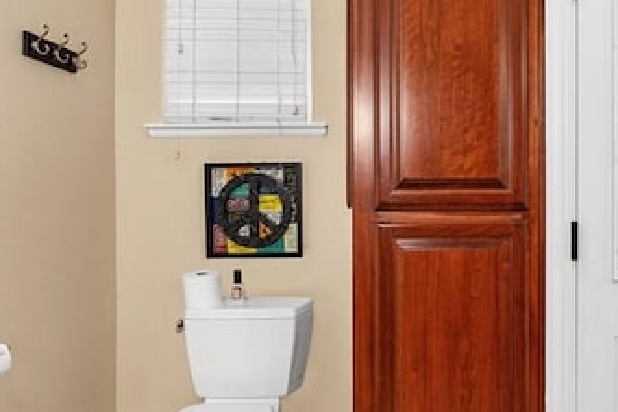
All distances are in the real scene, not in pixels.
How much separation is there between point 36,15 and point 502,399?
185cm

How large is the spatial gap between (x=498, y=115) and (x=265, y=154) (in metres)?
1.12

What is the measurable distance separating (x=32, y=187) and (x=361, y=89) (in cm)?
112

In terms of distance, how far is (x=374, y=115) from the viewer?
164 centimetres

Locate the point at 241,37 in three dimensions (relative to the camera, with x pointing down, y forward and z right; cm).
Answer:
(-67, 247, -26)

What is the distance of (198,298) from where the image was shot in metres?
2.24

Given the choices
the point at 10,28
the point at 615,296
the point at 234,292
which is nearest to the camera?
the point at 615,296

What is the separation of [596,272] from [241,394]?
1.32 meters

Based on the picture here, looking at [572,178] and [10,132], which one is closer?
[572,178]

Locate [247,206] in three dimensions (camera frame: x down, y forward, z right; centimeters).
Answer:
(0, 247, -23)

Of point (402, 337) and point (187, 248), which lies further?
point (187, 248)

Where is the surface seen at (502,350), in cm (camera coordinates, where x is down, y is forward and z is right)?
(39, 158, 53)

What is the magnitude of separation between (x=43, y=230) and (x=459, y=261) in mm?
1367

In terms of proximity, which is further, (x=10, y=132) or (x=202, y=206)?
(x=202, y=206)

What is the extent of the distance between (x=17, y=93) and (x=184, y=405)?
1333mm

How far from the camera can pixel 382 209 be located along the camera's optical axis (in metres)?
1.64

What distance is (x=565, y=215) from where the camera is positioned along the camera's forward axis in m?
1.51

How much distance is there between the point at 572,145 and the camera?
4.91 feet

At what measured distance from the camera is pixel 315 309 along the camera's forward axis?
245 cm

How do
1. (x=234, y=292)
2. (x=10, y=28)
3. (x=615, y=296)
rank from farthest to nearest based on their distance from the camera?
1. (x=234, y=292)
2. (x=10, y=28)
3. (x=615, y=296)

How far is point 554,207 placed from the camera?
5.01 feet

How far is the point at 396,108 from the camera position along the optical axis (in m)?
1.63

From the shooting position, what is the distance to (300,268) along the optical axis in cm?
246
